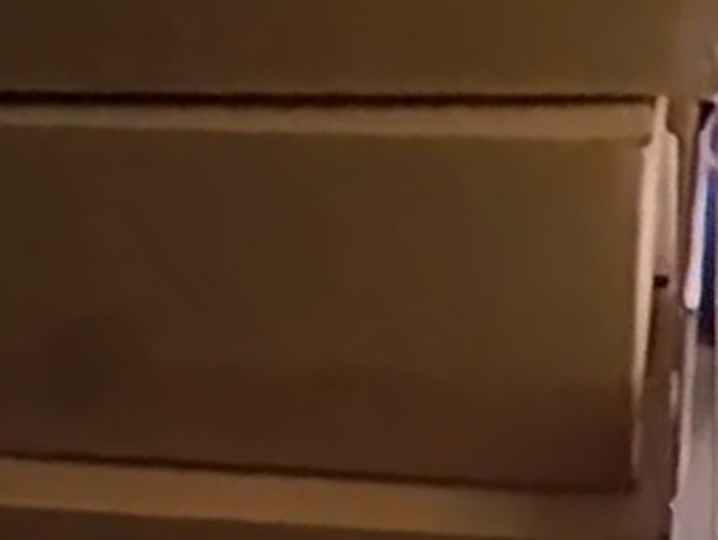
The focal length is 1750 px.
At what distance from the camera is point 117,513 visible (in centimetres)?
102.0

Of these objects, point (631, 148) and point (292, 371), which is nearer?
point (631, 148)

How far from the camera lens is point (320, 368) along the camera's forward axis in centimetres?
99.5

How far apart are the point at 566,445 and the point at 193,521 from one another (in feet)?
0.73

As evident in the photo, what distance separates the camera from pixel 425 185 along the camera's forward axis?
3.010 ft

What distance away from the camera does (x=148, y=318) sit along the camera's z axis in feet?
3.28

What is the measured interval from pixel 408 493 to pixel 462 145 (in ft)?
0.69

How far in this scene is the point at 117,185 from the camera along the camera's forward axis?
0.95 m

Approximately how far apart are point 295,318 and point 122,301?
100 mm

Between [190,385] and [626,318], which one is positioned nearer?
[626,318]

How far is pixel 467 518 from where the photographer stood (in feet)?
3.19

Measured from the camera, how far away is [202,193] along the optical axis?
0.95 meters

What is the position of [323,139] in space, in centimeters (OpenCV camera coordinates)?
(-1.9, -6.8, 92.1)

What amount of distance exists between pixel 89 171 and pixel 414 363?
0.684 ft

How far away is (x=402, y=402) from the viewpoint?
0.98 m

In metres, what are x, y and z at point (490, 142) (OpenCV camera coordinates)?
(0.067, -0.065, 0.899)

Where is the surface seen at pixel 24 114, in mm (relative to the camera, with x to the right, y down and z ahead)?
(-180, -84, 939)

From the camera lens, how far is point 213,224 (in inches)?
37.95

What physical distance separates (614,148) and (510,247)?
86mm

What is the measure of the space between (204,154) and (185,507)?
0.21 metres
